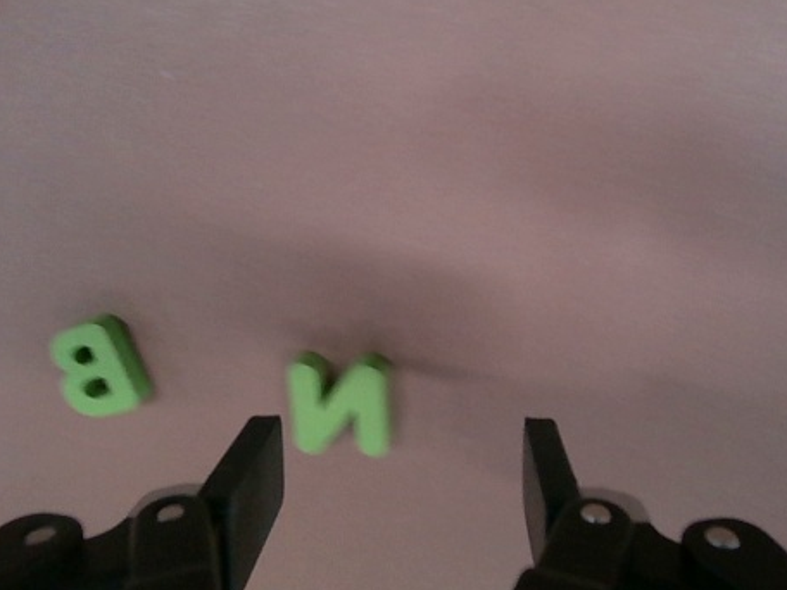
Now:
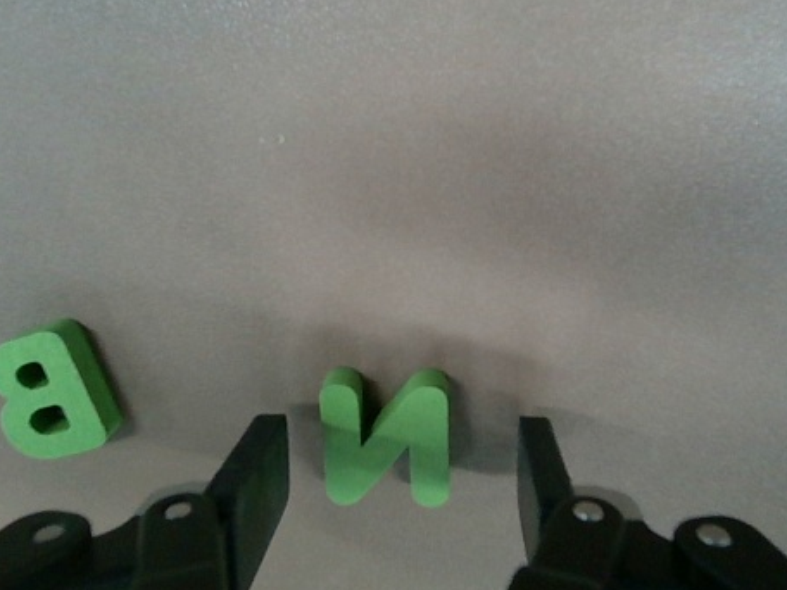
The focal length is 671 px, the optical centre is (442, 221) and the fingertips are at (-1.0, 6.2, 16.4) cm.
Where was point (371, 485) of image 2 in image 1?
[331, 439]
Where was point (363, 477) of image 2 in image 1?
[324, 433]
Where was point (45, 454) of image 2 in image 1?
[94, 412]
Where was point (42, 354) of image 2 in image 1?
[90, 340]
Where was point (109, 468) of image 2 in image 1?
[140, 425]
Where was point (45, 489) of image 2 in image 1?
[93, 439]
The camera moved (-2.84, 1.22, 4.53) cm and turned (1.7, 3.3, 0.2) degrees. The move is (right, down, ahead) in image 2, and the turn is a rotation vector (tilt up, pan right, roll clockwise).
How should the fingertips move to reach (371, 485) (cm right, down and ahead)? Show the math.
In image 1: (331, 439)
Lens distortion: small
Without the rotation = (331, 439) rotated by (-1.7, -3.3, -0.2) degrees = (290, 464)
Disparity in x = 290 - 371 = -81 px
Pixels from centre = 290 - 442 = -152 px
Depth = (focal length × move right - pixels from centre × move ahead) / disparity = (671 × (-2.84) - (-152) × 4.53) / (-81) = (-1905.64 - (-688.56)) / (-81) = -1217.08 / (-81) = 15.0 cm
Right of the camera = (x - centre x) × depth / focal length = (371 - 442) × 15.0 / 671 = -1.6 cm
Down from the camera = (y - centre y) × depth / focal length = (485 - 221) × 15.0 / 671 = 5.9 cm
From the fingertips = (right, down, depth) - fingertips = (-1.6, 5.9, 15.0) - (-1.0, 6.2, 16.4) = (-0.6, -0.3, -1.4) cm
Would the fingertips close on that exact spot? yes
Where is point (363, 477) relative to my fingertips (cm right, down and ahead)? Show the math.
In image 1: (324, 433)
Lens distortion: small
Without the rotation = (324, 433) rotated by (-1.7, -3.3, -0.2) degrees = (283, 458)
Disparity in x = 283 - 363 = -80 px
Pixels from centre = 283 - 442 = -159 px
Depth = (focal length × move right - pixels from centre × move ahead) / disparity = (671 × (-2.84) - (-159) × 4.53) / (-80) = (-1905.64 - (-720.27)) / (-80) = -1185.37 / (-80) = 14.8 cm
Right of the camera = (x - centre x) × depth / focal length = (363 - 442) × 14.8 / 671 = -1.7 cm
Down from the camera = (y - centre y) × depth / focal length = (477 - 221) × 14.8 / 671 = 5.6 cm
From the fingertips = (right, down, depth) - fingertips = (-1.7, 5.6, 14.8) - (-1.0, 6.2, 16.4) = (-0.7, -0.6, -1.6) cm
Would the fingertips close on that exact spot? yes
